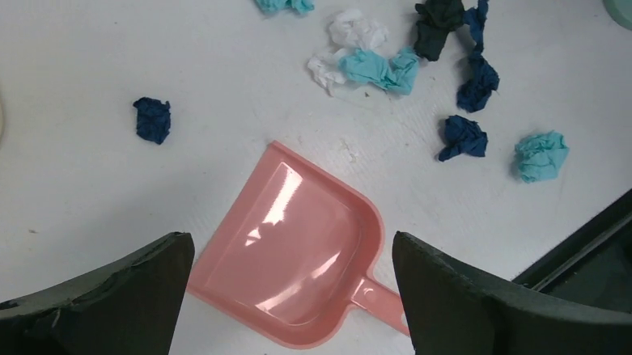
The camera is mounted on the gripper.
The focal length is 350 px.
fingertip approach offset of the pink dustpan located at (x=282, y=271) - 6.7 centimeters
